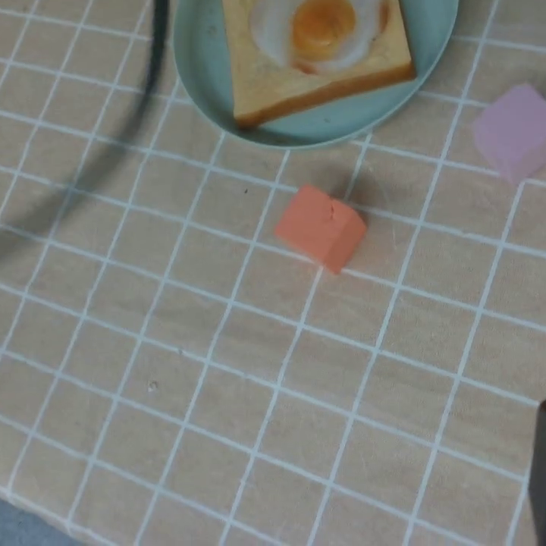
width across the orange cube located at column 321, row 228 (cm):
4.6
point-to-point distance the pink cube located at column 520, row 127–the orange cube located at column 321, row 228 (cm):
11.9
the pink cube located at column 520, row 127 depth (from camera) (cm):
36.5
estimated depth of the orange cube located at column 321, row 228 (cm):
38.4
